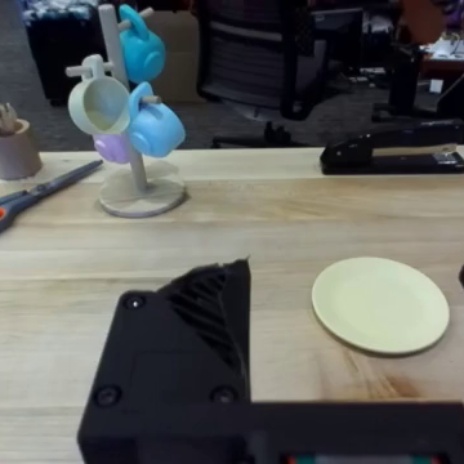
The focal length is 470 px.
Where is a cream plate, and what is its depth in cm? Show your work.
Position in the image: (379, 304)
Opposite edges: (313, 283), (446, 328)
Apparent size = sqrt((446 - 313)^2 + (328 - 283)^2) = 140 px
Physical size: about 11.5 cm
Depth = focal length * physical size / apparent size = 470 * 11.5 / 140 = 38.6 cm
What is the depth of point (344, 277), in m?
0.433
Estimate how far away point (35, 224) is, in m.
0.517
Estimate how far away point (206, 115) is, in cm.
297.0
